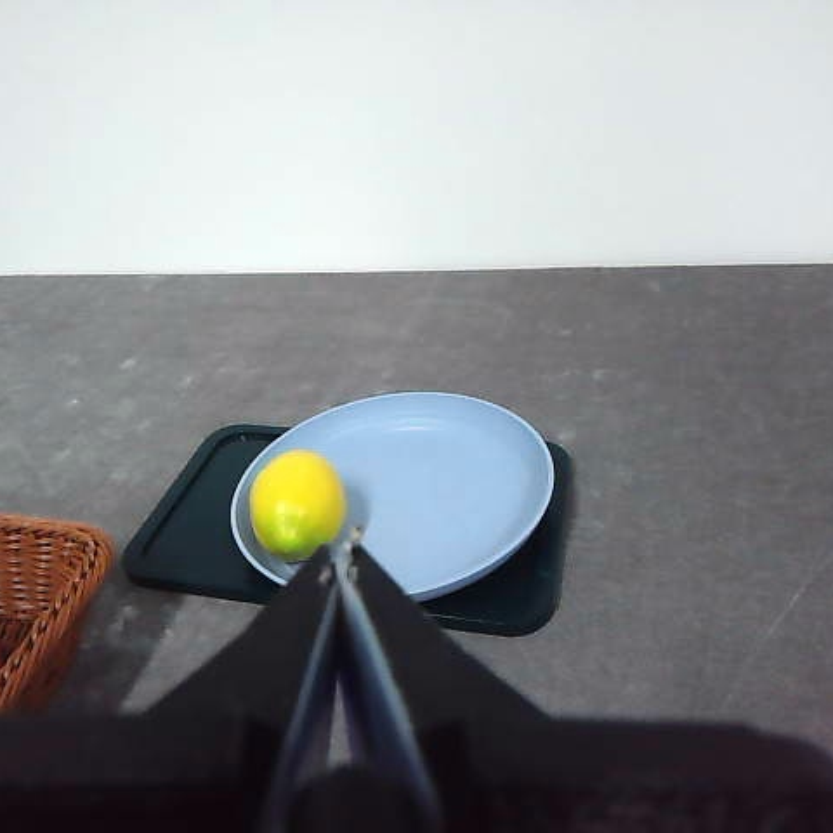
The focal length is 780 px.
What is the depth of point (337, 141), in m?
0.759
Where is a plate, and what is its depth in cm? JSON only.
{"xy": [448, 476], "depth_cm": 50.4}
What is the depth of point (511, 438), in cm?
50.2
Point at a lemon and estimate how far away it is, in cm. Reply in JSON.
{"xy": [297, 495], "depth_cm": 44.0}
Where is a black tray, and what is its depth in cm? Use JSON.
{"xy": [181, 550], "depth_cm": 49.4}
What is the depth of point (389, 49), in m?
0.698
